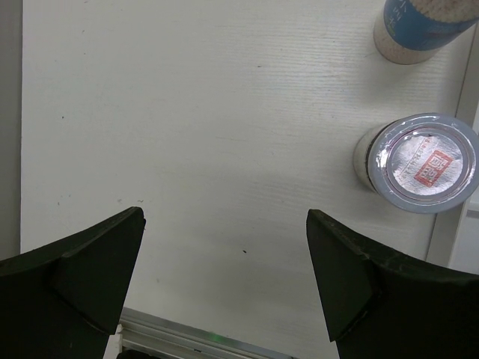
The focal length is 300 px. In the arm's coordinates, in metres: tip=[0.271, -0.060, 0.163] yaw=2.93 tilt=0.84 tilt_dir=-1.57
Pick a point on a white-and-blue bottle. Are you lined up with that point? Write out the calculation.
White-and-blue bottle: at (419, 26)
Spot straight below the gripper: (264, 188)
Error right in the image ≈ 0.109 m
Error up in the image ≈ 0.111 m
Image right, in the arm's axes = (cos(yaw), sin(yaw)) = (cos(2.93), sin(2.93)) = (-0.978, 0.210)
Image up, in the arm's axes = (-sin(yaw), cos(yaw)) = (-0.210, -0.978)
Move = error right × image right + error up × image up = 0.109 × (-0.978, 0.210) + 0.111 × (-0.210, -0.978) = (-0.130, -0.086) m
Goal = tip + move = (0.271, -0.060) + (-0.130, -0.086) = (0.141, -0.146) m
Length of the move = √((-0.130)² + (-0.086)²) = 0.156 m
Lined up (within 0.02 m)? 0.156 ≥ 0.02, so no
